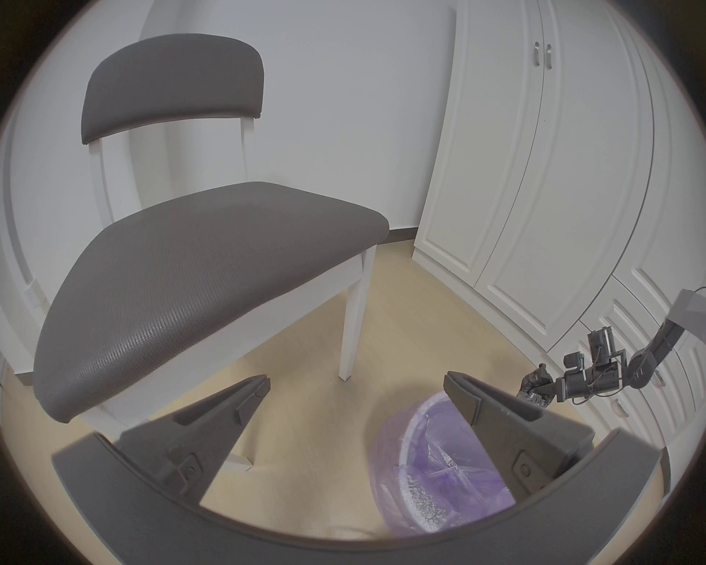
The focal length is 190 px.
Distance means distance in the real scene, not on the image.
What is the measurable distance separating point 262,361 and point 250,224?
456 millimetres

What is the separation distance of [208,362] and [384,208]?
3.446 feet

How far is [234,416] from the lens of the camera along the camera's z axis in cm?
6.1

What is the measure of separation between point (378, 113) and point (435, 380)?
1.06m

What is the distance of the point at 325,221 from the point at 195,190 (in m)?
0.70

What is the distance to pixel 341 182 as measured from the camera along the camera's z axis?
80.3 cm

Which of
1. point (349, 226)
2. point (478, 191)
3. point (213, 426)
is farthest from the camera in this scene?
point (478, 191)

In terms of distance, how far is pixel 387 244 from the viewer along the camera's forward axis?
1180 millimetres

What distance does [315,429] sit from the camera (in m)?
0.37

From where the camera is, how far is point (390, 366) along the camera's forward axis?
0.53m

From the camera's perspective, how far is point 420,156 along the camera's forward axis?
2.943 feet

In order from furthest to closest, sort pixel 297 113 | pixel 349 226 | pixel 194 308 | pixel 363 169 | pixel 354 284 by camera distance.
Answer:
pixel 363 169, pixel 297 113, pixel 354 284, pixel 349 226, pixel 194 308

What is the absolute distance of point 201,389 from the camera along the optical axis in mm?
389

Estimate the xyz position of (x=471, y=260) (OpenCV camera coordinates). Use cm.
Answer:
(50.5, -9.9, 72.4)

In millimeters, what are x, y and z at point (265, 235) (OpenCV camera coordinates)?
(-75, -42, 154)

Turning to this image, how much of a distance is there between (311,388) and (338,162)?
0.85 metres

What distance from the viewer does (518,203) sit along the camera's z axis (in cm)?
49.0

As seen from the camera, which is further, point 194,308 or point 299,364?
point 299,364

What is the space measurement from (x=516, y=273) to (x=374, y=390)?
636mm

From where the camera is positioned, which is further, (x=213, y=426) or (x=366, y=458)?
(x=366, y=458)

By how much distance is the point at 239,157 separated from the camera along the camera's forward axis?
548 mm

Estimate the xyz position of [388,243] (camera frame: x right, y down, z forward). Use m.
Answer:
(0.233, -0.259, 1.191)
